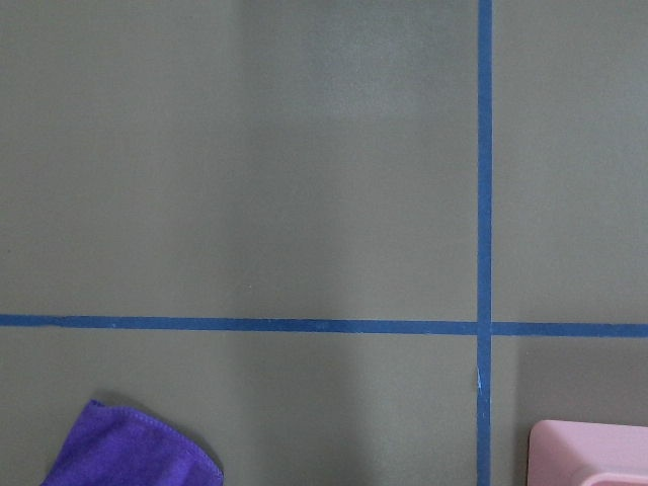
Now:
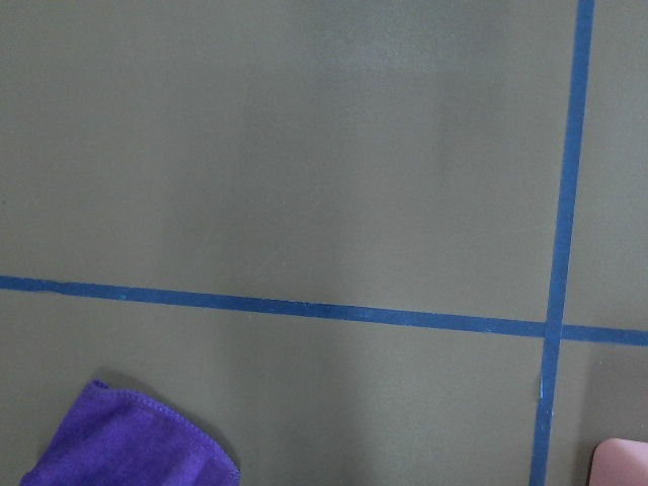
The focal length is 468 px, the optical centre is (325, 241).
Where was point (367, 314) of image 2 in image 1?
[323, 325]
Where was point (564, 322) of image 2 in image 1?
[492, 320]
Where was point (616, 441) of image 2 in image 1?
[547, 422]
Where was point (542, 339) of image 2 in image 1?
[475, 336]
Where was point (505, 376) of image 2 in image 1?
[447, 371]
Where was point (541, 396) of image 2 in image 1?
[479, 386]
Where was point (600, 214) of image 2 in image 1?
[514, 225]
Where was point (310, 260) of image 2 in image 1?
[272, 282]
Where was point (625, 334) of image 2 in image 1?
[546, 327]
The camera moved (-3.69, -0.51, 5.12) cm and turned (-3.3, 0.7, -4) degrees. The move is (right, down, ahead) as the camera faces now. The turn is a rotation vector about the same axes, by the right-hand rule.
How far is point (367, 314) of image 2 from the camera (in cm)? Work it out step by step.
Match in image 1: (323, 325)
Lens distortion: small
Without the rotation = (323, 325) rotated by (3.3, -0.7, 4) degrees = (312, 297)
Disparity in x = 312 - 367 = -55 px
Pixels from centre = 312 - 325 = -13 px
Depth = (focal length · move right - pixels from centre · move ahead) / disparity = (468 · (-3.69) - (-13) · 5.12) / (-55) = (-1726.92 - (-66.56)) / (-55) = -1660.36 / (-55) = 30.2 cm
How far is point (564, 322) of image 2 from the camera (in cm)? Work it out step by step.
Match in image 1: (492, 320)
Lens distortion: small
Without the rotation = (492, 320) rotated by (3.3, -0.7, 4) degrees = (479, 303)
Disparity in x = 479 - 564 = -85 px
Pixels from centre = 479 - 325 = 154 px
Depth = (focal length · move right - pixels from centre · move ahead) / disparity = (468 · (-3.69) - 154 · 5.12) / (-85) = (-1726.92 - 788.48) / (-85) = -2515.4 / (-85) = 29.6 cm
